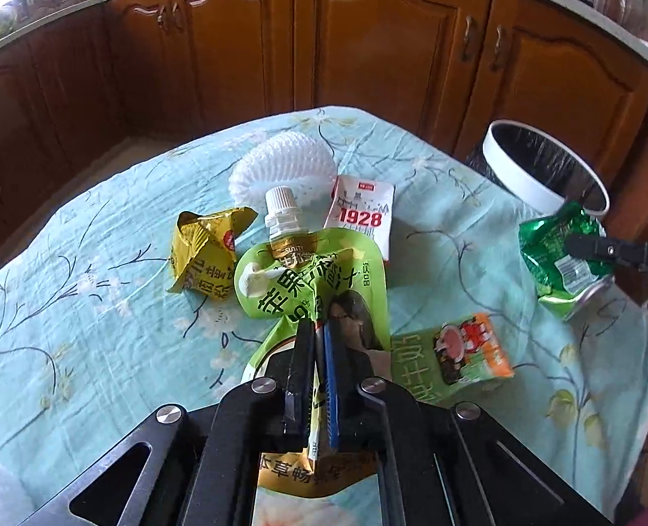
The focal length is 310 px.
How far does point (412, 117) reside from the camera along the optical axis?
0.659 metres

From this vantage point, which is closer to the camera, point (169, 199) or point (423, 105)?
point (169, 199)

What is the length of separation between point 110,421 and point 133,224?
0.550 feet

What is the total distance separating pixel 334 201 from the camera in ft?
0.732

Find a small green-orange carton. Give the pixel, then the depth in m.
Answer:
(455, 354), 0.141 m

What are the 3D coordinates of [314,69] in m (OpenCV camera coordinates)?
(-0.022, -0.481, 0.662)

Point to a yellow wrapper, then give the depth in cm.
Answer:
(205, 254), 16.7 cm

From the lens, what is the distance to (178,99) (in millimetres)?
898

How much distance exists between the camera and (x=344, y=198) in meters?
0.224

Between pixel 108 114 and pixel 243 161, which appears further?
pixel 108 114

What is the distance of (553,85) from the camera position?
43.9 cm

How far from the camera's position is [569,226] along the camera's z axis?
174mm

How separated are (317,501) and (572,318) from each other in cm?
22.8

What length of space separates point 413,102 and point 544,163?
14.38 inches

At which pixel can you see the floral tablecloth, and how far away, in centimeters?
(80, 319), 17.0 centimeters

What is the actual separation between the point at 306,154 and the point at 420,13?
21.12 inches

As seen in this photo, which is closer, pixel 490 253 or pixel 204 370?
pixel 204 370

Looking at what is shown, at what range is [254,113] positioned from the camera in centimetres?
83.5

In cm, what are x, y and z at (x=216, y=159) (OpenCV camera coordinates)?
(-11.2, -10.8, 29.8)

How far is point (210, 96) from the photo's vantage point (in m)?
0.845

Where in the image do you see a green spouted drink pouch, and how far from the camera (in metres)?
(300,274), 0.125 metres

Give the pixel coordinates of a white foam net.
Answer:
(285,164)
